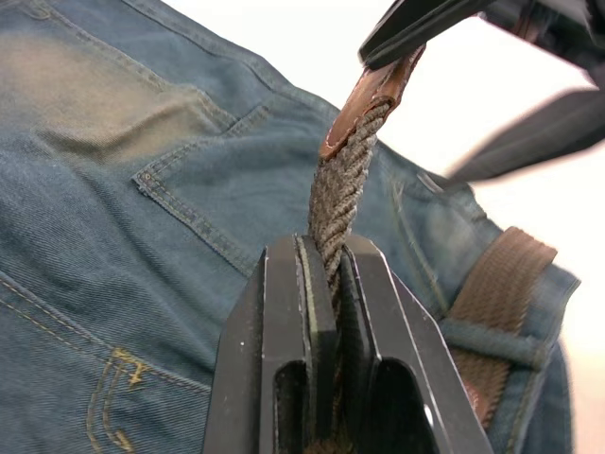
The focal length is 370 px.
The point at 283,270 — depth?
The point at 283,270 has a depth from the camera of 7.3 cm.
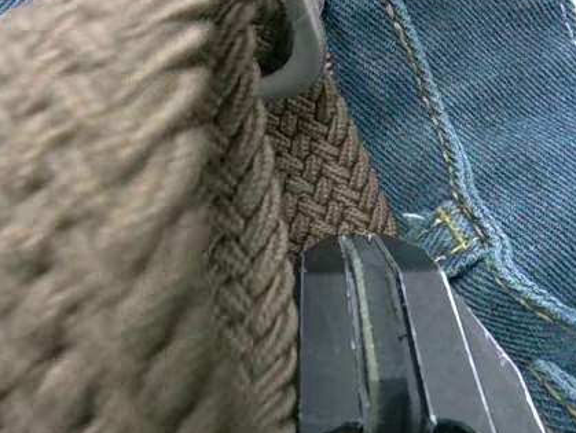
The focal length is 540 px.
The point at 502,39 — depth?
The point at 502,39 has a depth from the camera of 10.7 cm.
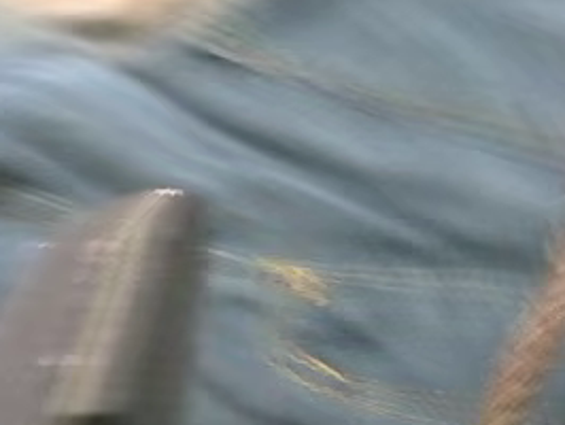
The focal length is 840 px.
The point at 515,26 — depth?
The point at 515,26 has a depth from the camera of 29.9 cm.
